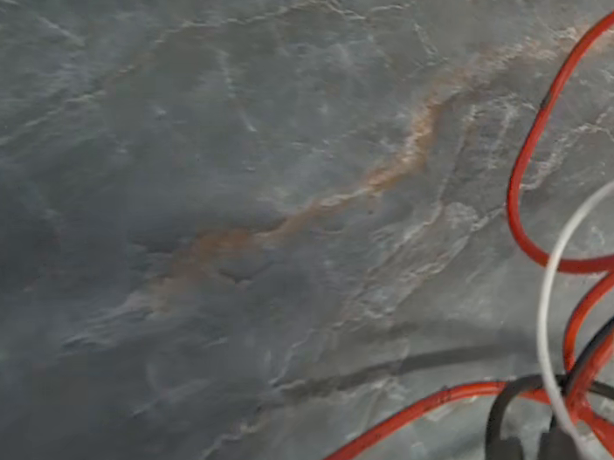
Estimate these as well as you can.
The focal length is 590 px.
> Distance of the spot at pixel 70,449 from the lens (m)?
about 0.155 m
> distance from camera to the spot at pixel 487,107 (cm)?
about 17.9 cm
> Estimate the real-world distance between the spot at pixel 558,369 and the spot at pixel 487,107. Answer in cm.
about 7.9 cm
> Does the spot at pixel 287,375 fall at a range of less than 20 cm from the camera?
yes
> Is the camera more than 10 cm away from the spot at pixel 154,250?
yes
